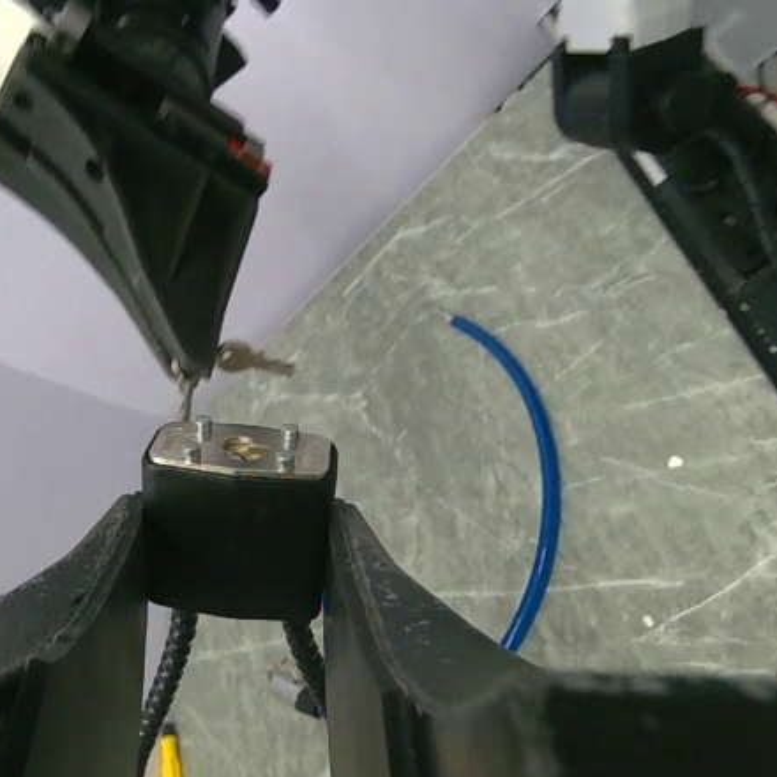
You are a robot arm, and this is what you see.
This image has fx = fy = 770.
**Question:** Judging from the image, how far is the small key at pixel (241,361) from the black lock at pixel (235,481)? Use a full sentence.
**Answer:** The distance from the small key at pixel (241,361) to the black lock at pixel (235,481) is 6.8 inches.

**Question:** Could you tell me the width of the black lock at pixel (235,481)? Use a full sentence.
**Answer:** The span of the black lock at pixel (235,481) from edge to edge is 1.3 inches.

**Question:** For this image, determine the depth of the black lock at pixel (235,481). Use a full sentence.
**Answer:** The distance from the camera to the black lock at pixel (235,481) comes out to 5.0 inches.

